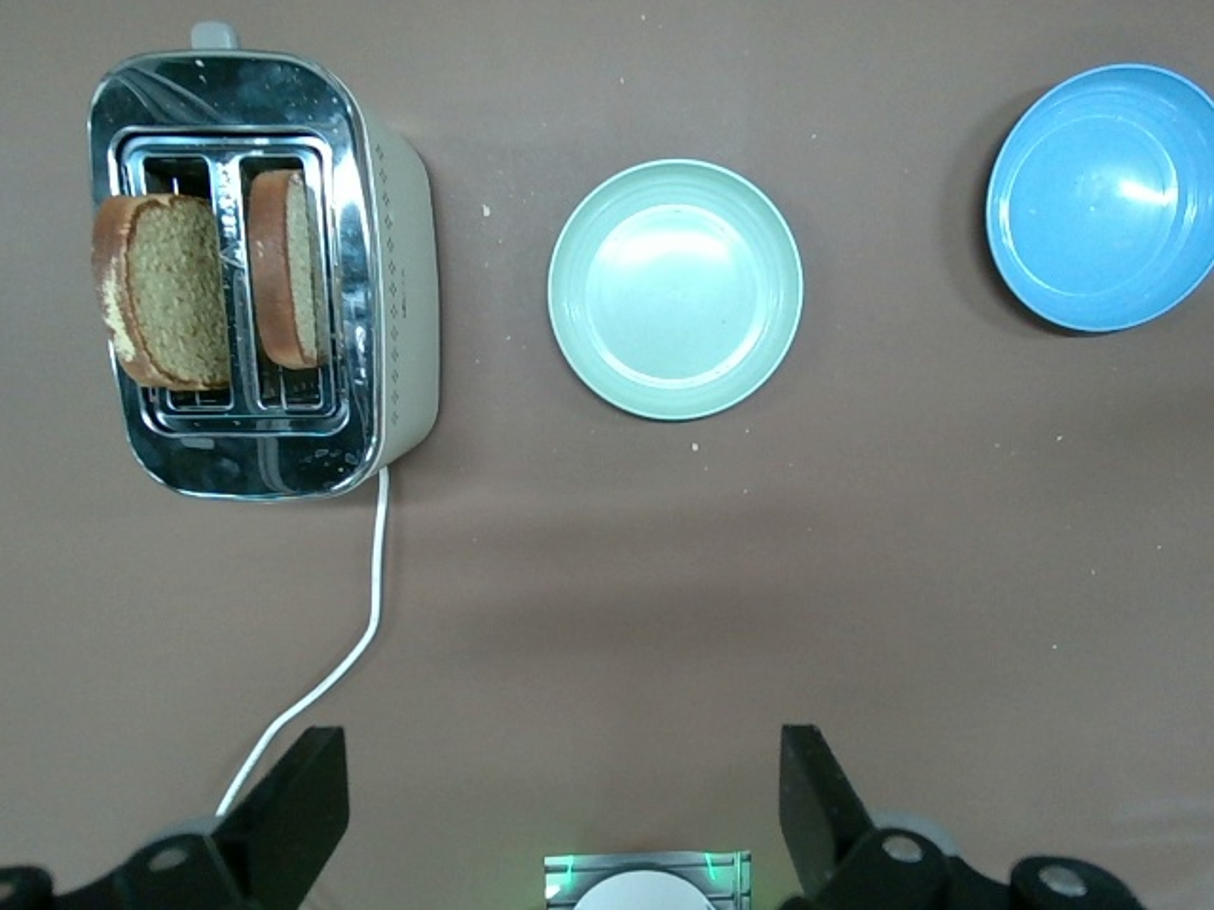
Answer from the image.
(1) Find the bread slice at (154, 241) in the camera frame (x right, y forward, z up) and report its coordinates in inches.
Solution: (-9.4, 15.0, 4.5)
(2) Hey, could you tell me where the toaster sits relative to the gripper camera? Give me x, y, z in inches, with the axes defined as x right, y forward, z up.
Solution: (-8.9, 15.4, 7.2)
